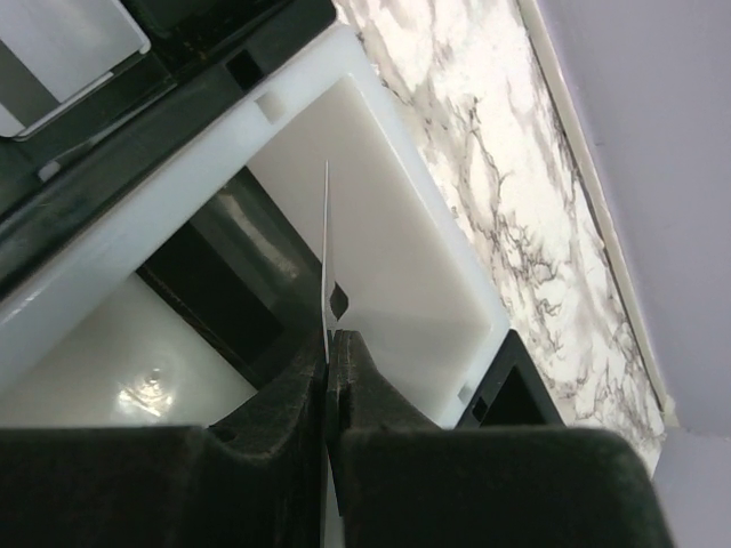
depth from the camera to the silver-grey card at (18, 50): 138 millimeters
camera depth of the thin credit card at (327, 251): 202 millimeters
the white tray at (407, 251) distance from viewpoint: 171 millimeters
